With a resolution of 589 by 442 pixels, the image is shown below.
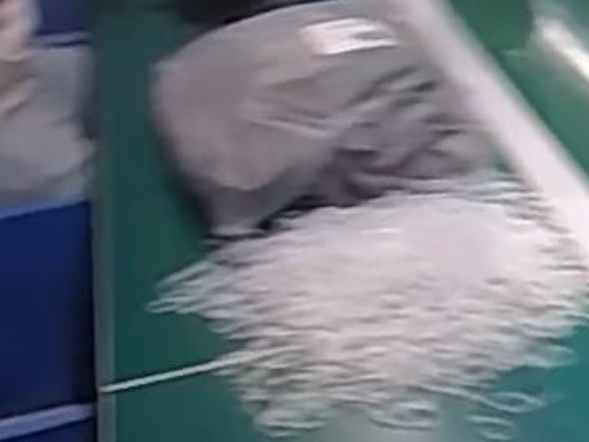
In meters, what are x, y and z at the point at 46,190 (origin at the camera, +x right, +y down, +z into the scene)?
(-0.288, -0.035, 1.304)

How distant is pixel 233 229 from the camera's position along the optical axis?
84.8 centimetres

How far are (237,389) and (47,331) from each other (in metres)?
0.684

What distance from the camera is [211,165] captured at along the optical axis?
2.814 feet

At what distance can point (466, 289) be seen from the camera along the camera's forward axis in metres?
0.744

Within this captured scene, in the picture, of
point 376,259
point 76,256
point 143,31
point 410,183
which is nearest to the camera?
point 376,259

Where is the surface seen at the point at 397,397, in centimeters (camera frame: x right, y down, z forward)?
(6.4, 11.0, 68.1)

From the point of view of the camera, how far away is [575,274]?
759mm

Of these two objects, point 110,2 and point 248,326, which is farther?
point 110,2

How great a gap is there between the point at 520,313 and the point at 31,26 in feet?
3.245

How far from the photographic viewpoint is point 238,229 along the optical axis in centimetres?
84.7

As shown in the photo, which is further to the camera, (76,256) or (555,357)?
(76,256)

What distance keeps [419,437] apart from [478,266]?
0.158 meters

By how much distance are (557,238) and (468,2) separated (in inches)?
25.94

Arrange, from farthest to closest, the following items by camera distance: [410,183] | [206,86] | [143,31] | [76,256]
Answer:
[143,31] > [76,256] > [206,86] > [410,183]

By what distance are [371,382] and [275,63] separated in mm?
350

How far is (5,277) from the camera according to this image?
4.408 ft

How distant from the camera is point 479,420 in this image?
2.149 feet

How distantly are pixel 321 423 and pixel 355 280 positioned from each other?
4.94 inches

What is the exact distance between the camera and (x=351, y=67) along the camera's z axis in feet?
3.134

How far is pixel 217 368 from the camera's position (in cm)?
72.7

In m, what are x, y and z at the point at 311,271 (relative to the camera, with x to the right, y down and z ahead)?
(0.012, 0.036, 0.788)

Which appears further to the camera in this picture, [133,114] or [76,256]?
[133,114]
